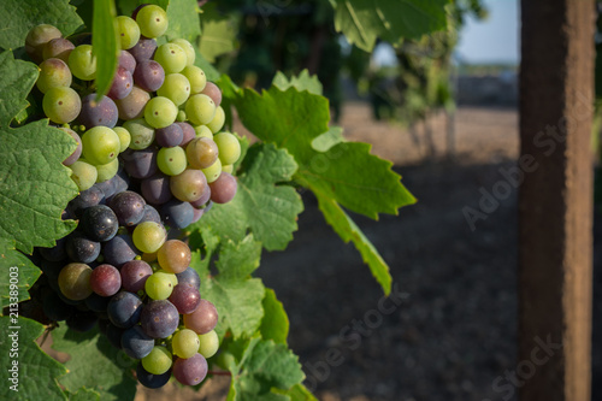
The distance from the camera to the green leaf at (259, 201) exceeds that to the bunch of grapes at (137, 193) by 7.1 centimeters.
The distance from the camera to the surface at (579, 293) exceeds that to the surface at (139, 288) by 32.3 centimeters.
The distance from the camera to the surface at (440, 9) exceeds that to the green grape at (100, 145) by 17.5 centimeters.
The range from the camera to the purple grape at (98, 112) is 36.1 centimeters.
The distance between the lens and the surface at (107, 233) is 36.1 centimeters.
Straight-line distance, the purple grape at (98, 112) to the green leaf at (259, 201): 12.3 centimeters.
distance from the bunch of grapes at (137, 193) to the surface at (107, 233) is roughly 3.5 centimeters
